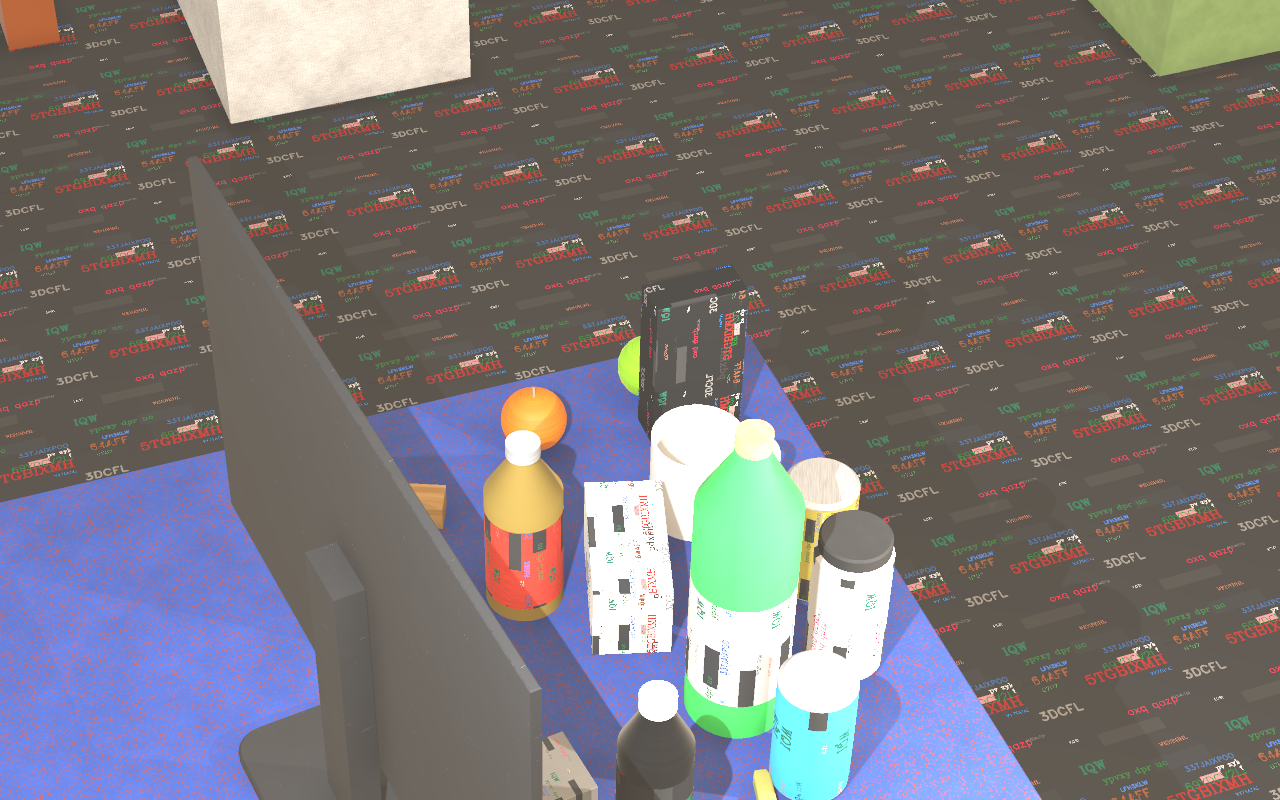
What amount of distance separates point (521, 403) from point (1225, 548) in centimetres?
160.5

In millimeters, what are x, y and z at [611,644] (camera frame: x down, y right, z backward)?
(211, -25, -2090)

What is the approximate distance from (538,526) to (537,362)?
1748 millimetres

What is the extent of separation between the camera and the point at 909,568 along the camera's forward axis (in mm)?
3476

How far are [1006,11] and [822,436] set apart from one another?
4.110ft

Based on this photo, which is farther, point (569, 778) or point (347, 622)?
point (569, 778)

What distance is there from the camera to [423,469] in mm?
2264

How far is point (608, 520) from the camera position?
83.16 inches

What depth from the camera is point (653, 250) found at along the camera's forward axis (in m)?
4.00

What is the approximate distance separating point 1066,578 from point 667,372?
4.566 ft

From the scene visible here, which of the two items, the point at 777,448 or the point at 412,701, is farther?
the point at 777,448

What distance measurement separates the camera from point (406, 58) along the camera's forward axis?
4.28 metres

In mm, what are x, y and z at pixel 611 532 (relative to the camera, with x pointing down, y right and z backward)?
(115, -25, -2102)

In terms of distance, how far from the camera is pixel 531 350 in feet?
12.50

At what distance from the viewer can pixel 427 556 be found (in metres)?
1.59

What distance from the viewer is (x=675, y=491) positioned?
2167 mm

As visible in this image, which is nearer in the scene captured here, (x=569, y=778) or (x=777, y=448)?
(x=569, y=778)

